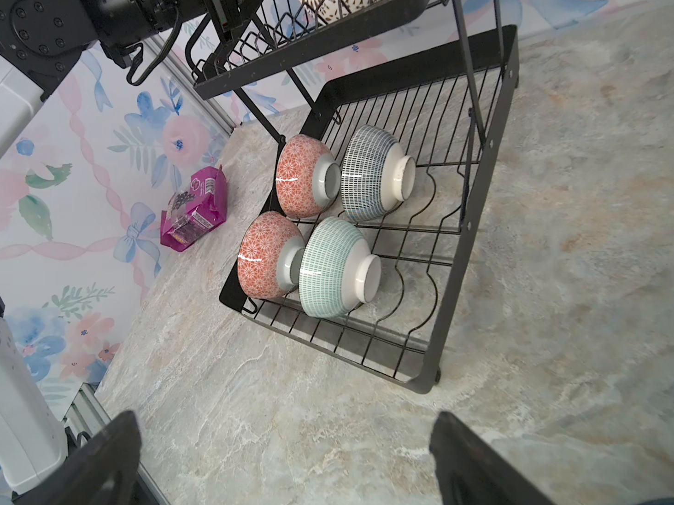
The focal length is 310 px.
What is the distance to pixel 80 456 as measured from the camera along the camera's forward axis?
0.199 feet

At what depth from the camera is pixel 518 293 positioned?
1.097 feet

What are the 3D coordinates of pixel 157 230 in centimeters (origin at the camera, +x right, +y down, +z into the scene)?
(-46.5, -5.2, 73.6)

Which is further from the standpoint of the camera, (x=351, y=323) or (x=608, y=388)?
(x=351, y=323)

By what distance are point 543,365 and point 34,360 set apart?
2.750 feet

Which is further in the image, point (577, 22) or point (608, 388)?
point (577, 22)

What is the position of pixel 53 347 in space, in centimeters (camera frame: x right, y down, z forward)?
(-60.0, 18.8, 56.7)

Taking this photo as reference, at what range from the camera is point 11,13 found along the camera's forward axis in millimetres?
200

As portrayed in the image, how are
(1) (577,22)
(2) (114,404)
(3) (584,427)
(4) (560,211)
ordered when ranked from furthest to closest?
1. (2) (114,404)
2. (1) (577,22)
3. (4) (560,211)
4. (3) (584,427)

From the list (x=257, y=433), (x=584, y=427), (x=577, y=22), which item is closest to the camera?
(x=584, y=427)

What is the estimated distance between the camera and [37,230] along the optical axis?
0.530 metres

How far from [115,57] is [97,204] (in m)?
0.470

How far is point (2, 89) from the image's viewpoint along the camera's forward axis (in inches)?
8.12

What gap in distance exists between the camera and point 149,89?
696 millimetres

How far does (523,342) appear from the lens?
0.313m

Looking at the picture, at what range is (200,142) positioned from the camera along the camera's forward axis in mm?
821

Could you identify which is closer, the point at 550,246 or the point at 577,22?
the point at 550,246

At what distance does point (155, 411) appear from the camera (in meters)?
0.482

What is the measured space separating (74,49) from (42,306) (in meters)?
0.556

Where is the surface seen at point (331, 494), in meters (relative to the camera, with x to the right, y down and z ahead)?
(-0.008, 0.230, 0.317)

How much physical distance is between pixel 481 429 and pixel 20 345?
0.785 metres

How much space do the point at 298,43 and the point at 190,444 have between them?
19.20 inches

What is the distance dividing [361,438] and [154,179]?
719 millimetres
